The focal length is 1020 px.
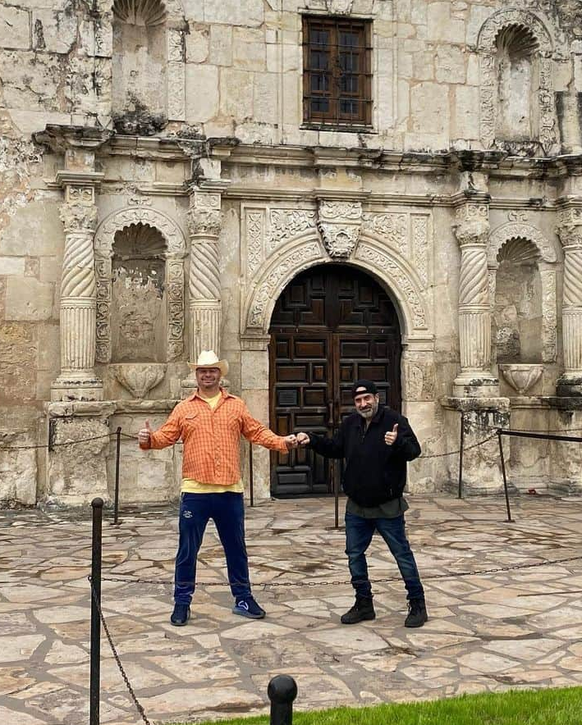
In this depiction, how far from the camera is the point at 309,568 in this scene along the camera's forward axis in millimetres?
8037

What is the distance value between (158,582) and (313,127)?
6220 millimetres

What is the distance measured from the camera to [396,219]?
12131 mm

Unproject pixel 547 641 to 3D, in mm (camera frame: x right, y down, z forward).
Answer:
(1479, 1606, 5920)

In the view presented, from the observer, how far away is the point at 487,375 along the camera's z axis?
1196cm

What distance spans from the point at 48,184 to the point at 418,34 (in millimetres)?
4777

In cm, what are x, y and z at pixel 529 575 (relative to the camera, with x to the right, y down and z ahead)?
(181, 161, 775)

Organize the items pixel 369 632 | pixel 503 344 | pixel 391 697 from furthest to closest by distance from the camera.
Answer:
pixel 503 344
pixel 369 632
pixel 391 697

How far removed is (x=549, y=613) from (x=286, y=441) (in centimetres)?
203

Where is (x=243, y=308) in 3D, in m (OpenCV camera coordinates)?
(-0.54, -0.61, 11.52)

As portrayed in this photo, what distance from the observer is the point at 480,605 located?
6809 millimetres

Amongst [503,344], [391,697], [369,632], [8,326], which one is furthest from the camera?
[503,344]

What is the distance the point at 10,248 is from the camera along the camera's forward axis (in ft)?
35.6

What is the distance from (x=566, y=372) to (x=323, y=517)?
3843 mm

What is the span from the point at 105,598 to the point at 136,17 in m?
7.19

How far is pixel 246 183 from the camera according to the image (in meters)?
11.6

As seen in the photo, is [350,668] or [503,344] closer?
[350,668]

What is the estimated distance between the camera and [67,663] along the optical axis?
563 cm

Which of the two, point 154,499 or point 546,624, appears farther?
point 154,499

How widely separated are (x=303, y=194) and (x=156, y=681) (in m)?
7.39

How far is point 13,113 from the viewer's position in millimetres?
10845

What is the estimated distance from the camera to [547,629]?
6188mm
